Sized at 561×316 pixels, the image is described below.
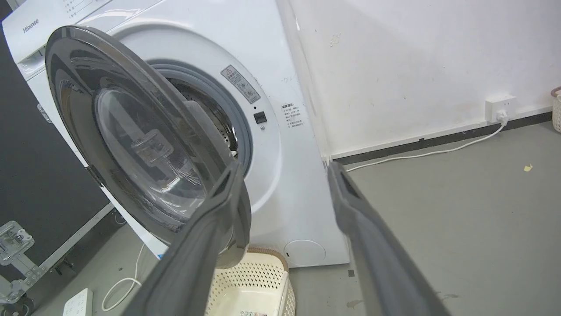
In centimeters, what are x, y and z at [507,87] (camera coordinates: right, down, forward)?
(88.5, -26.4, 78.4)

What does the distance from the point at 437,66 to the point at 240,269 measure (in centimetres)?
98.8

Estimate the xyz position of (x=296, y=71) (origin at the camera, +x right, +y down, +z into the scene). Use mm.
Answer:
(29, -146, 369)

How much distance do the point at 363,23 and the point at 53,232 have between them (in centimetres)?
155.1

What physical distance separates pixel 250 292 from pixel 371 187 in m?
0.581

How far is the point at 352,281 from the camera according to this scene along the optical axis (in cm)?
57.0

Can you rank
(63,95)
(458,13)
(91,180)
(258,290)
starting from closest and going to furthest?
1. (63,95)
2. (258,290)
3. (458,13)
4. (91,180)

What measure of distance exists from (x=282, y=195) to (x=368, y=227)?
434mm

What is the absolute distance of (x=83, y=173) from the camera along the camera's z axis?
3.533 feet

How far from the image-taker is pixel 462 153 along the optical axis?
84.0 centimetres

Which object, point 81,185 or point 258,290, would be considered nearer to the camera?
point 258,290

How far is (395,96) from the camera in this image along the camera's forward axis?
86.3cm

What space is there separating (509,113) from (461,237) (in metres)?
0.600

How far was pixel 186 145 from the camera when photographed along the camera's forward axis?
248 mm

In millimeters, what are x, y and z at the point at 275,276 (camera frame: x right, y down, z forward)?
(-11, 331, 586)

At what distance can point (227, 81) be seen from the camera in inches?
16.29

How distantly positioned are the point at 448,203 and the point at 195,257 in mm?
840

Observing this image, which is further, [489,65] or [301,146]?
[489,65]

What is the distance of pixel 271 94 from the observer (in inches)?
15.45

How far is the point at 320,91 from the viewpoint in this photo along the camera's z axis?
0.900 m

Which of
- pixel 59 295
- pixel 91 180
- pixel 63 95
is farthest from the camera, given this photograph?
pixel 91 180

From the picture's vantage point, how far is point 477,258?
50.8 centimetres
